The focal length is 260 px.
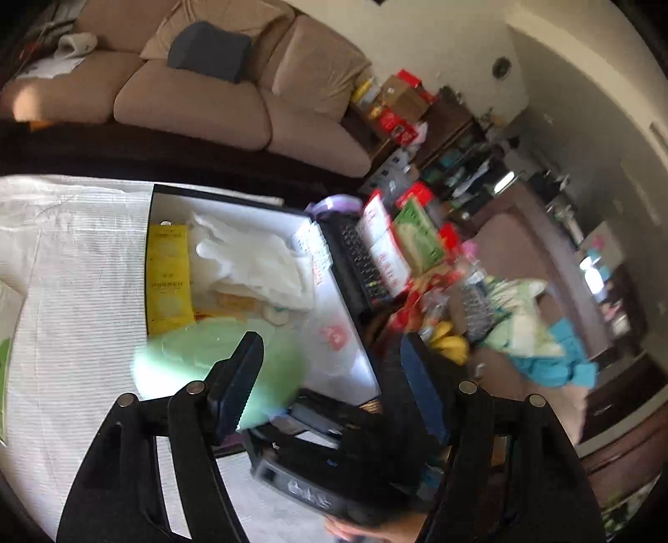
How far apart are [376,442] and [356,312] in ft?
0.900

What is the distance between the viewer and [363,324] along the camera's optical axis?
17.21 inches

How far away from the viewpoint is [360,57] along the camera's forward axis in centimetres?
117.5

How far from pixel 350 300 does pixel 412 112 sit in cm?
200.9

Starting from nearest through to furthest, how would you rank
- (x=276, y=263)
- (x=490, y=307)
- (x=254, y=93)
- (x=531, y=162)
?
(x=276, y=263) < (x=254, y=93) < (x=490, y=307) < (x=531, y=162)

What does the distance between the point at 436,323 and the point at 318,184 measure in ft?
3.193

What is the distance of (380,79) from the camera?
161.1 cm

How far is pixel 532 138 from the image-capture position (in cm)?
230.0

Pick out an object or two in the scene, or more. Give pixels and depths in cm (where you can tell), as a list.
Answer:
- green plate (215, 356)
- yellow packet (167, 275): 26.2 cm
- white plastic bag (255, 259): 35.8 cm
- black box (235, 209): 37.4 cm
- desk (84, 267)

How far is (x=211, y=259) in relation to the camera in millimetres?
304

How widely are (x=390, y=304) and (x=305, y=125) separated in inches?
38.69

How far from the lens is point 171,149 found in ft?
2.355

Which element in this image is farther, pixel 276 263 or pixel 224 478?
pixel 276 263

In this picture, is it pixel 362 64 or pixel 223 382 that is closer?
pixel 223 382

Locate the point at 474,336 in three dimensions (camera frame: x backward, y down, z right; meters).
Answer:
(-1.096, 0.330, 0.702)

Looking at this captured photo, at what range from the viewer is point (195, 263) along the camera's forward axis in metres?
0.298

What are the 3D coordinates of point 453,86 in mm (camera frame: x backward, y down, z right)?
(-1844, -1794, 1202)

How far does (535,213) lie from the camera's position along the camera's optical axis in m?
1.392
